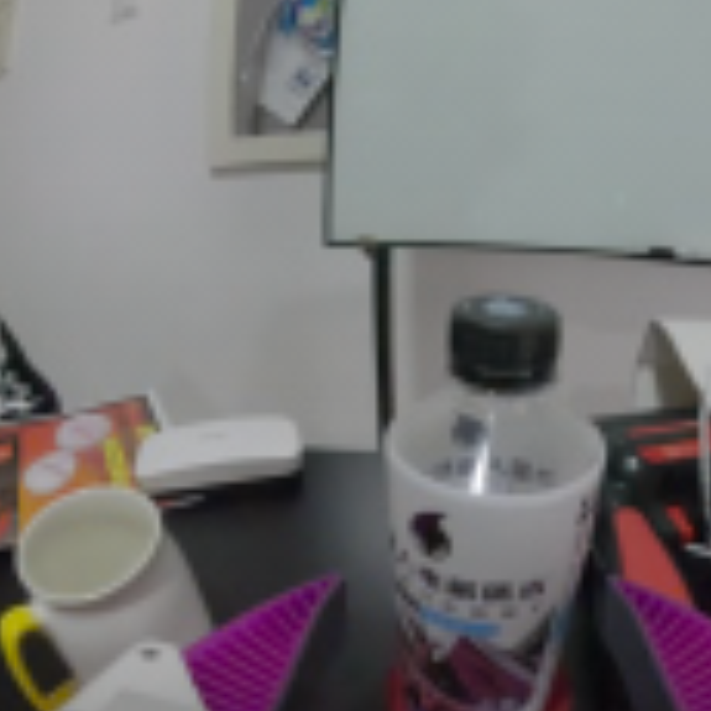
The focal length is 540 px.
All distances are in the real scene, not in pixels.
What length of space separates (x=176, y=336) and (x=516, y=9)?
3.374 ft

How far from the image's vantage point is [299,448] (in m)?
0.398

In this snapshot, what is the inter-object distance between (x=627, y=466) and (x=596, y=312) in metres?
0.837

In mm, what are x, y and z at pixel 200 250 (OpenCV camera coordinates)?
(-358, -236, 1181)

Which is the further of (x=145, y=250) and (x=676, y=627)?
(x=145, y=250)

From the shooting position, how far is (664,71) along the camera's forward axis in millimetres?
525

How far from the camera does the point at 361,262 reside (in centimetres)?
112.5

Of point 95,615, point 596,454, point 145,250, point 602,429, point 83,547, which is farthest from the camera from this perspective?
point 145,250

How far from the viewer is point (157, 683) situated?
8.8 cm

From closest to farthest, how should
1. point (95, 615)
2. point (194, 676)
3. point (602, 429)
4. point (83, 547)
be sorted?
point (194, 676)
point (95, 615)
point (83, 547)
point (602, 429)

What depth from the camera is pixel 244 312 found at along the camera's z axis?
1.217 meters

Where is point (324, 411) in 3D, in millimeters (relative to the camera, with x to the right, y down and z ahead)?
(-76, 129, 1274)

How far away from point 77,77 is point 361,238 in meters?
1.008

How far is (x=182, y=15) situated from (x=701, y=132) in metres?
1.064

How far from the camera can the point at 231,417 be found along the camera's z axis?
1327 millimetres

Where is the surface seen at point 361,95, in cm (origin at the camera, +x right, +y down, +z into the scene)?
(-0.6, -31.4, 60.5)

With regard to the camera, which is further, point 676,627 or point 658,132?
point 658,132

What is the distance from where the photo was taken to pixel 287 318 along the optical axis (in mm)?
1204

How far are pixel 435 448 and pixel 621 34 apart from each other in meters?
0.644

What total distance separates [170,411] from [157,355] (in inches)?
5.99

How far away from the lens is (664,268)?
97.5 cm

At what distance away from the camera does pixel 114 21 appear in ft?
3.290

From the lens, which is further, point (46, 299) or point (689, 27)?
point (46, 299)
